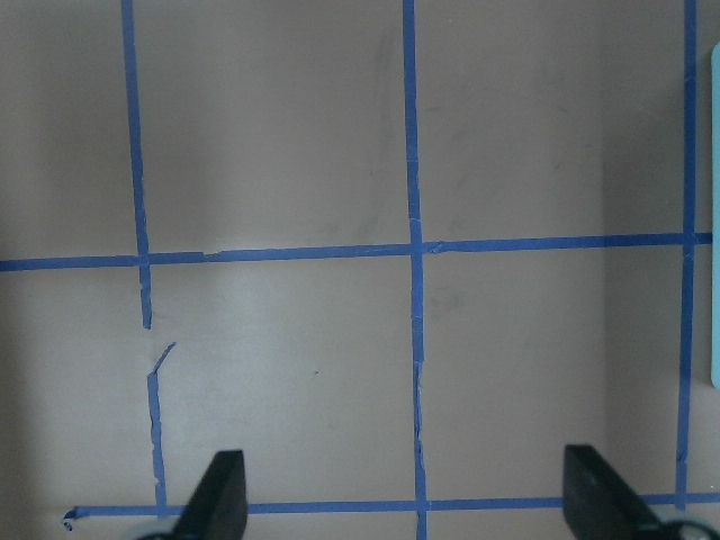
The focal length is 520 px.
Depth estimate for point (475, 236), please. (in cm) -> Around 46.2 centimetres.
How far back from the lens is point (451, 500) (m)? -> Around 0.488 metres.
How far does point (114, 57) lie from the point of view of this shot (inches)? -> Around 17.9 inches.
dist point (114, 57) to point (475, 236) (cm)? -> Around 35.5 centimetres.
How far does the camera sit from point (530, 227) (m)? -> Around 0.460 metres.
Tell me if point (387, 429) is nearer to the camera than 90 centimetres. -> Yes.
